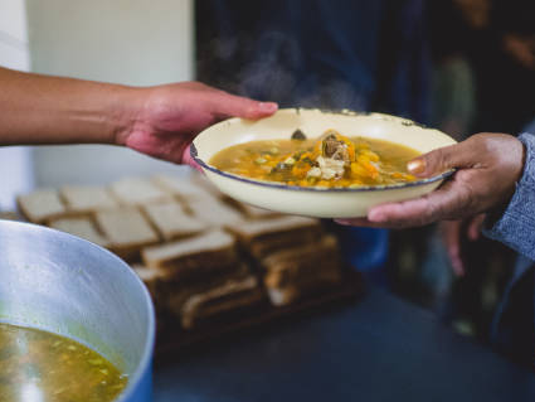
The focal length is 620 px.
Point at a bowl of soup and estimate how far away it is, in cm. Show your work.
Position in the image: (317, 161)
Edges: (194, 159), (451, 172)
Size in the image = √((451 − 194)² + (172 − 159)²) = 257 px
Real size ≈ 22.1 cm
Depth = focal length × real size ÷ size in the image = 620 × 22.1 ÷ 257 = 53.3 cm
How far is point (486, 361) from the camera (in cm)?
69.1
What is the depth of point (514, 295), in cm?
69.2
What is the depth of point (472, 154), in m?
0.472
